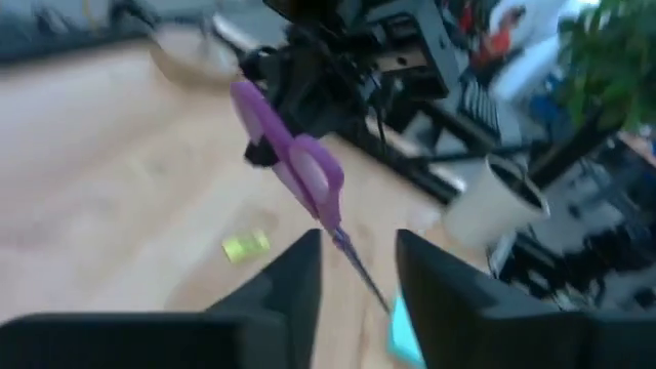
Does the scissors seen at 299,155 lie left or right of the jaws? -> Left for the scissors seen at 299,155.
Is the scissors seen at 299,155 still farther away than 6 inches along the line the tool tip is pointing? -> nope
